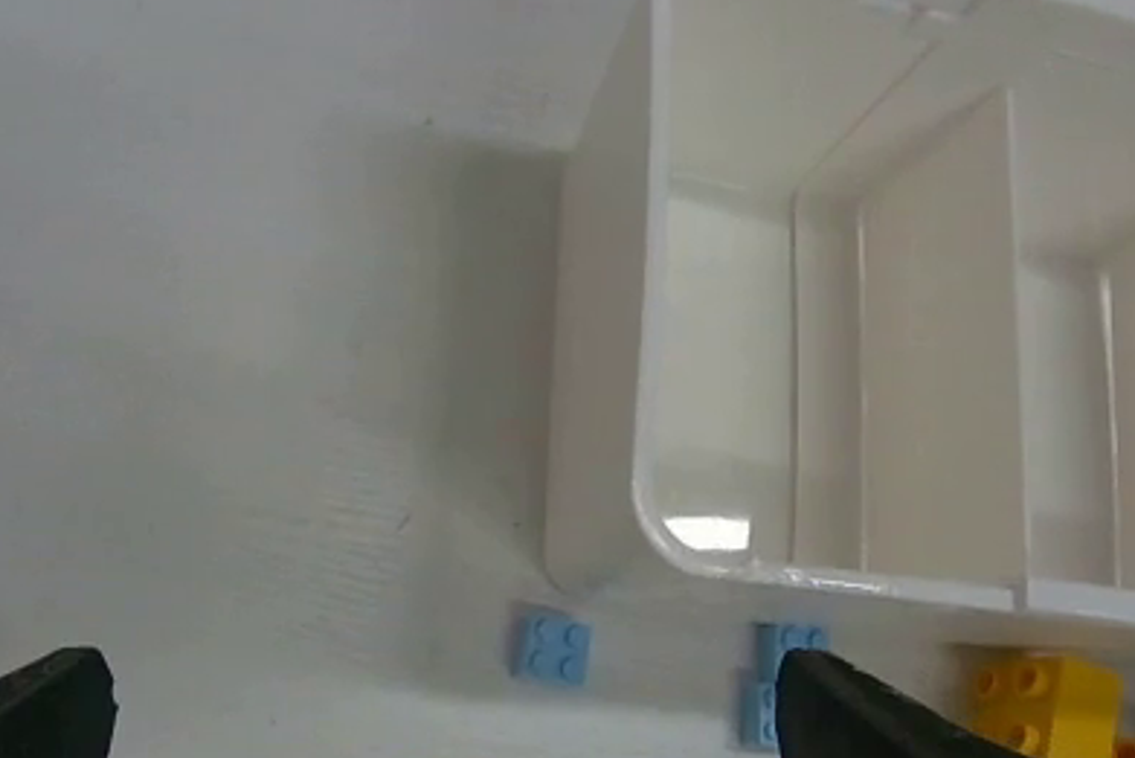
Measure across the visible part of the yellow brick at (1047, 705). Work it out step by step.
Physical size ≈ 3.7 cm
Endpoints: (976, 679), (1112, 730)
Size in pixels = √((1112 − 976)² + (730 − 679)²) = 145 px
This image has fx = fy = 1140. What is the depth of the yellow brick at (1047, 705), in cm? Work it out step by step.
Depth = focal length × physical size / size in pixels = 1140 × 3.7 / 145 = 29.1 cm
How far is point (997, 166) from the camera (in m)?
0.272
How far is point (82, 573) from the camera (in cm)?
26.2
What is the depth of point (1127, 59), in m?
0.264
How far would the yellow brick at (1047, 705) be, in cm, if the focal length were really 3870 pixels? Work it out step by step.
Depth = focal length × physical size / size in pixels = 3870 × 3.7 / 145 = 98.8 cm
